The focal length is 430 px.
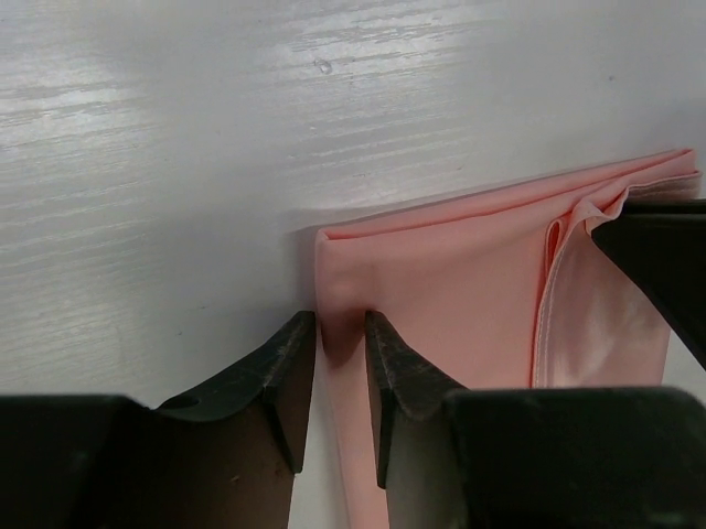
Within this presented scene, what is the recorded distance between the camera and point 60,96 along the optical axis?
0.344 ft

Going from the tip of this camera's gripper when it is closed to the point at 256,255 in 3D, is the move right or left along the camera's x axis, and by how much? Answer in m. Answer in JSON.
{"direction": "left", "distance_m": 0.026}

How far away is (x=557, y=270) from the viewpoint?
178 mm

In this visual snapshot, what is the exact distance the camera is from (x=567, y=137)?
0.16 meters

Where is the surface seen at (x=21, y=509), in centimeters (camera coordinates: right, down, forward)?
(-2.3, 1.6, 2.9)

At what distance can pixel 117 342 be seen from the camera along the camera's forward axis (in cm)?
13.2

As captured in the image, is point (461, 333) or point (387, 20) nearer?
point (387, 20)

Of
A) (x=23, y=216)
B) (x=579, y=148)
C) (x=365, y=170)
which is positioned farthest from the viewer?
(x=579, y=148)

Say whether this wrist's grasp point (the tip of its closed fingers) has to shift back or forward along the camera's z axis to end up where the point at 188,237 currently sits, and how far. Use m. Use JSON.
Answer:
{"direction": "back", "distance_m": 0.022}

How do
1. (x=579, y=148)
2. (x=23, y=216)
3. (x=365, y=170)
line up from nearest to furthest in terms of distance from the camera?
(x=23, y=216) → (x=365, y=170) → (x=579, y=148)

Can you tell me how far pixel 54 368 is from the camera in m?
0.13

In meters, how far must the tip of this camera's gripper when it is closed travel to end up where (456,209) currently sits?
0.06

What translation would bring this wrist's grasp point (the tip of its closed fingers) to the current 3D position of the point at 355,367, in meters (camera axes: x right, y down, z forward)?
(0.006, 0.020, 0.012)

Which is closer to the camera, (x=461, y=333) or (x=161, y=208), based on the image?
(x=161, y=208)

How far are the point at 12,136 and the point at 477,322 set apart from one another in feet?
0.53

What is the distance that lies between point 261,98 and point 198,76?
17mm

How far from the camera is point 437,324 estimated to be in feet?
0.55

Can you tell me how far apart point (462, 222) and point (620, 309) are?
10.3 centimetres

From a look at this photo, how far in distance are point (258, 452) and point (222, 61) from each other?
98 mm

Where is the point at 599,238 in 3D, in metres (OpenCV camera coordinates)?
(0.097, -0.013, 0.171)

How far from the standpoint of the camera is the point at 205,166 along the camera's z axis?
122mm

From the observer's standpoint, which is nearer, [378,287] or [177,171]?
[177,171]

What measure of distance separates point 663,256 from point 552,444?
0.508 feet

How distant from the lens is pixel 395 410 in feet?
0.21

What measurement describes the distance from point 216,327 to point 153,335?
1.9 centimetres

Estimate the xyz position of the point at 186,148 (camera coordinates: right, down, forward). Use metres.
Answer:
(-0.047, -0.034, 0.119)

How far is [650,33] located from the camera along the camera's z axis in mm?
157
